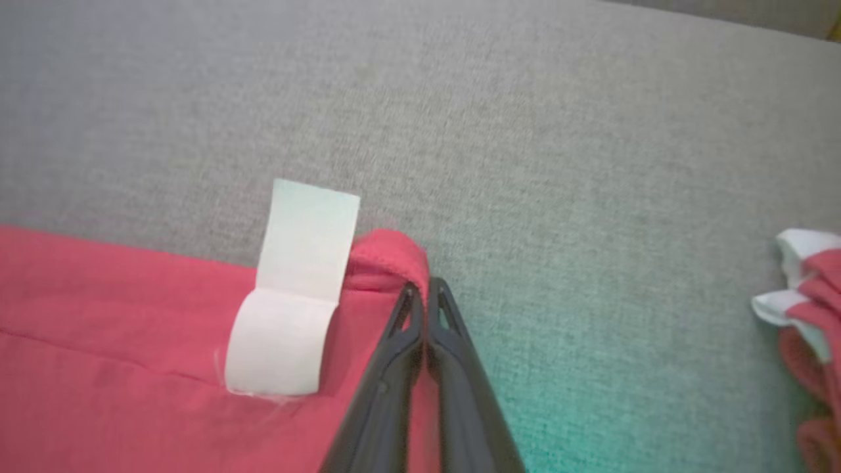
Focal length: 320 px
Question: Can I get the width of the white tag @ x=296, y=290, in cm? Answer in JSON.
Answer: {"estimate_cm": 2.6}

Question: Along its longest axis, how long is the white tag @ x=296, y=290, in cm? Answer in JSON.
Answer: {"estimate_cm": 6.3}

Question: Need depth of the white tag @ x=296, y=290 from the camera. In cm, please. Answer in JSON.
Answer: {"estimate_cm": 9.9}

